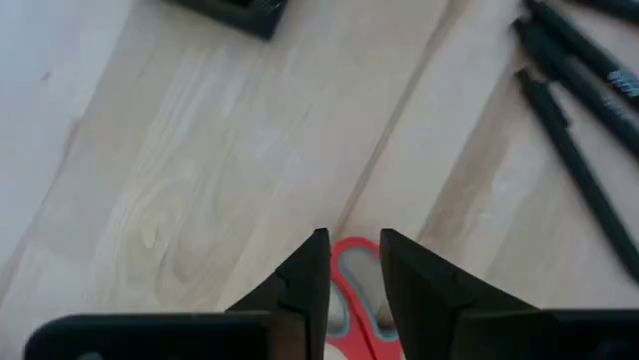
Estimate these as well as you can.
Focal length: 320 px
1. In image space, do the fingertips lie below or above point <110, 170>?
below
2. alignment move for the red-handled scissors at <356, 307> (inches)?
right 0.5 in, then down 3.5 in
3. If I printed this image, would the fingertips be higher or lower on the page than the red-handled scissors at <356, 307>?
higher
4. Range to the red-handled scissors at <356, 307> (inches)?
around 8.1 in
